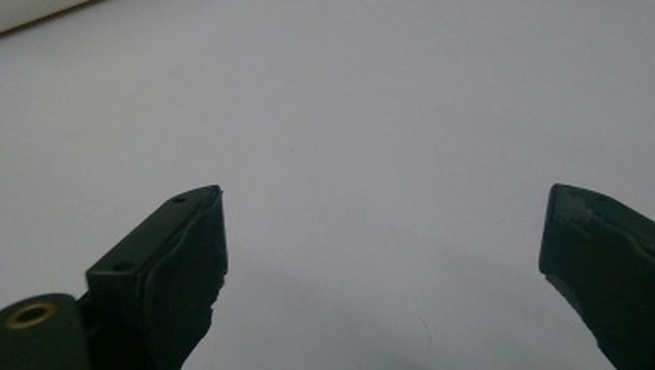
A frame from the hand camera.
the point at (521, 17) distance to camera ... 12.1 inches.
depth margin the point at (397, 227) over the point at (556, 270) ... 3.1 inches.
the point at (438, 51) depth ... 10.8 inches.
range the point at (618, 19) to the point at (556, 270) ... 12.2 inches.
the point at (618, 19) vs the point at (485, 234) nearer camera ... The point at (485, 234).
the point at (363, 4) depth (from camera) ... 13.3 inches.
